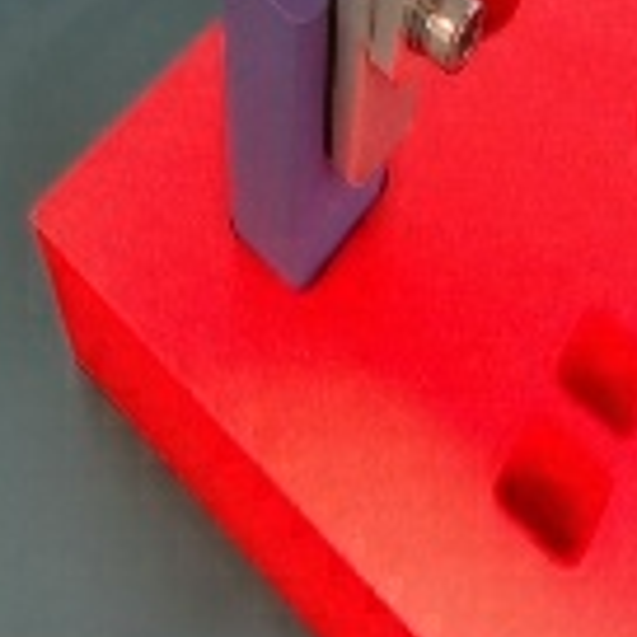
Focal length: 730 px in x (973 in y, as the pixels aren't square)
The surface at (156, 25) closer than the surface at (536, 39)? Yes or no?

No

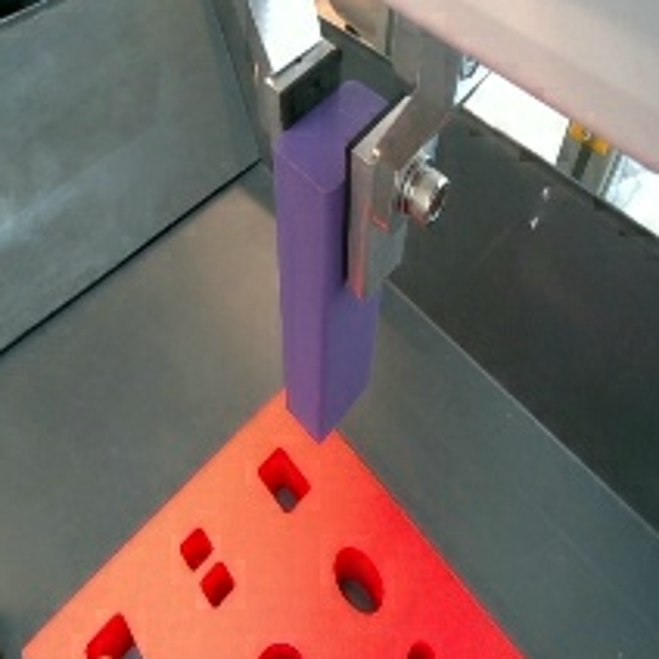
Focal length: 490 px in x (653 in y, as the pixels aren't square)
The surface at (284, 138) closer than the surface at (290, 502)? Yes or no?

Yes

